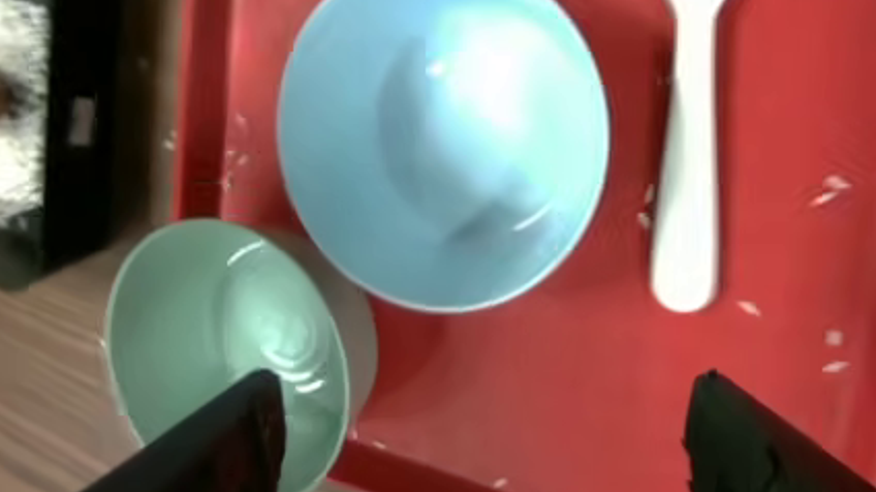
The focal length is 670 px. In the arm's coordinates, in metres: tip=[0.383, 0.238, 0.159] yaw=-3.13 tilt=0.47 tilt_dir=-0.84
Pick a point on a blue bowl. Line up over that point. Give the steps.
Blue bowl: pixel (443, 127)
Going straight down, the gripper lands at: (626, 217)
Error right in the picture ~ -0.073 m
Error up in the picture ~ 0.033 m
Picture right, in the arm's axes = (cos(yaw), sin(yaw)) = (cos(-3.13), sin(-3.13)) = (-1.000, -0.012)
Picture up, in the arm's axes = (-sin(yaw), cos(yaw)) = (0.012, -1.000)
Move = error right * picture right + error up * picture up = -0.073 * (-1.000, -0.012) + 0.033 * (0.012, -1.000) = (0.073, -0.032) m
Goal = tip + move = (0.383, 0.238) + (0.073, -0.032) = (0.456, 0.206) m
Length of the move = sqrt(0.073**2 + (-0.032)**2) = 0.080 m
Lined up to begin with (within 0.02 m)? 0.080 >= 0.02, so no
